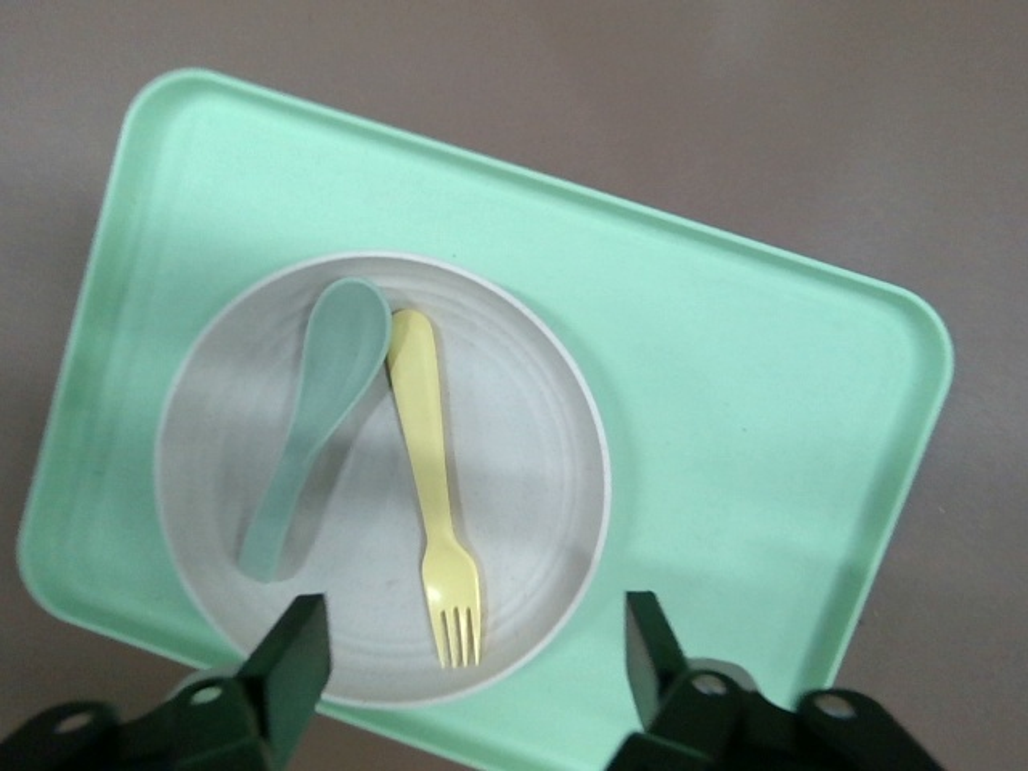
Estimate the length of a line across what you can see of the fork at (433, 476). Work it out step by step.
Real span ≈ 16.2 cm
Edges: (407, 311), (464, 666)
Span in the image = √((464 − 407)² + (666 − 311)²) = 360 px
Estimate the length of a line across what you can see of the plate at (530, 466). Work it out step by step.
Real span ≈ 19.4 cm
Edges: (182, 368), (585, 586)
Span in the image = √((585 − 182)² + (586 − 368)²) = 458 px
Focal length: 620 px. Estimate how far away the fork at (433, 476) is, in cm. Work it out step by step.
Distance from the camera = focal length × real span ÷ span in the image = 620 × 16.2 ÷ 360 = 27.9 cm
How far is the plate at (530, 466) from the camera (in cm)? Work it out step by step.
Distance from the camera = focal length × real span ÷ span in the image = 620 × 19.4 ÷ 458 = 26.3 cm
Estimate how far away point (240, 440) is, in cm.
28.4
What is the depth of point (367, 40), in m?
0.28
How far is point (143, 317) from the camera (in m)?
0.29
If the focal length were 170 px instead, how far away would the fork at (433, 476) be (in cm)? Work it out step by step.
Distance from the camera = focal length × real span ÷ span in the image = 170 × 16.2 ÷ 360 = 7.7 cm
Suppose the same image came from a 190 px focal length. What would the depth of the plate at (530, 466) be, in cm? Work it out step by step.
Distance from the camera = focal length × real span ÷ span in the image = 190 × 19.4 ÷ 458 = 8.0 cm
